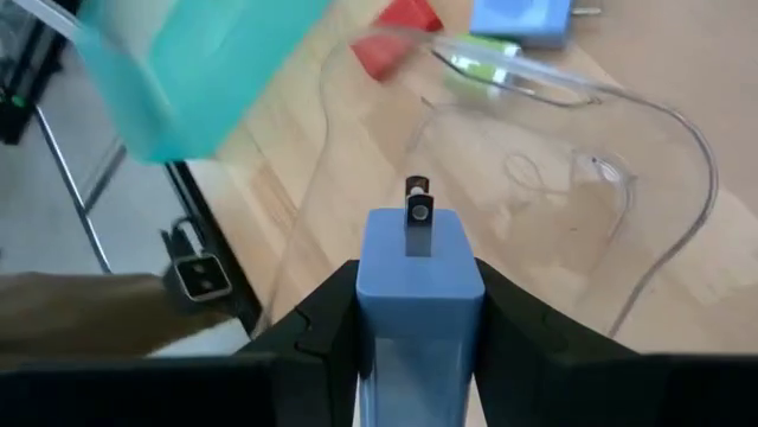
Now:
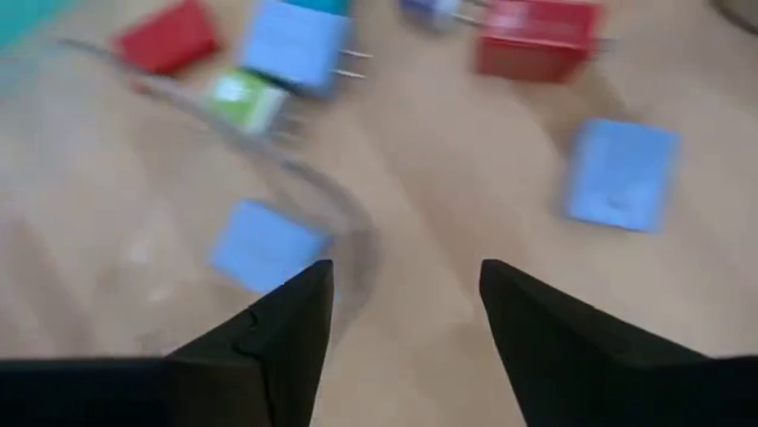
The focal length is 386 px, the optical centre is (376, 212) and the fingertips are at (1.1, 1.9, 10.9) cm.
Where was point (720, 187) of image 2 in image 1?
out of view
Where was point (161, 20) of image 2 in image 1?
[394, 6]
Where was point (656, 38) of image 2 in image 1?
out of view
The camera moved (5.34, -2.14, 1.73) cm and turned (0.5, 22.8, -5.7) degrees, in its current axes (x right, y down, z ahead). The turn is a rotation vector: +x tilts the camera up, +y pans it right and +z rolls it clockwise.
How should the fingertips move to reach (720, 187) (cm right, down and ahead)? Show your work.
Same point in image 1: out of view, so can't triangulate
Depth by eye ≈ 21.9 cm
Right of the camera ≈ 19.8 cm
Down from the camera ≈ -1.4 cm
From the fingertips = (right, down, depth) - fingertips = (19.8, -1.4, 21.9) - (1.1, 1.9, 10.9) = (18.7, -3.3, 11.0) cm
Between the fingers? no
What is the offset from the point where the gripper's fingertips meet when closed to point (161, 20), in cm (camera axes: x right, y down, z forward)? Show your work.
Same point in image 1: (394, 6)
Lens distortion: small
Corrected for the turn = (394, 6) rotated by (-0.5, -22.8, 5.7) degrees = (257, -5)
Parallax in x = 257 - 161 = 96 px
Pixels from centre = 257 - 376 = -119 px
Depth = (focal length × move right - pixels from centre × move ahead) / parallax = (386 × 5.34 - (-119) × 1.73) / 96 = (2061.24 - (-205.87)) / 96 = 2267.11 / 96 = 23.6 cm
Right of the camera ≈ -13.3 cm
Down from the camera ≈ -11.8 cm
From the fingertips = (right, down, depth) - fingertips = (-13.3, -11.8, 23.6) - (1.1, 1.9, 10.9) = (-14.4, -13.7, 12.7) cm
Between the fingers? no
